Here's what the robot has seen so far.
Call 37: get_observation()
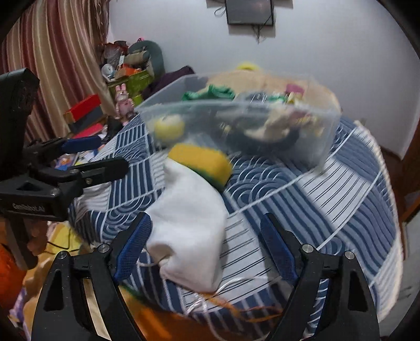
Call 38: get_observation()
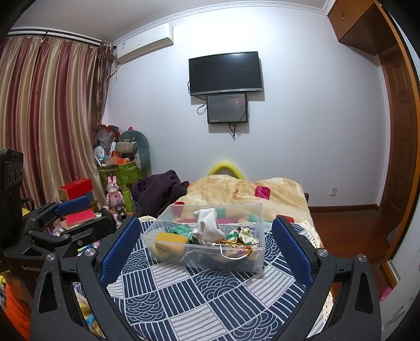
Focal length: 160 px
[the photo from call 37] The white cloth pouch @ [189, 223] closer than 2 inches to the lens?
No.
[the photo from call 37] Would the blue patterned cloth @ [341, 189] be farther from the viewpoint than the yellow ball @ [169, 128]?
No.
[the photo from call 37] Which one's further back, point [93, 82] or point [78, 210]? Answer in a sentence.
Point [93, 82] lies farther out.
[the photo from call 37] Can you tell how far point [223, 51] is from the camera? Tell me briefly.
About 46.4 inches.
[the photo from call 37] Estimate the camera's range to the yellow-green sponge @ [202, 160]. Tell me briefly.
About 5.8 inches from the camera.
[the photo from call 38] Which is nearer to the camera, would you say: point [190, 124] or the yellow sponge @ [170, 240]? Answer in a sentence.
The yellow sponge @ [170, 240] is closer to the camera.
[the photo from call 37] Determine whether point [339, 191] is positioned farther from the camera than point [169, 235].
Yes.
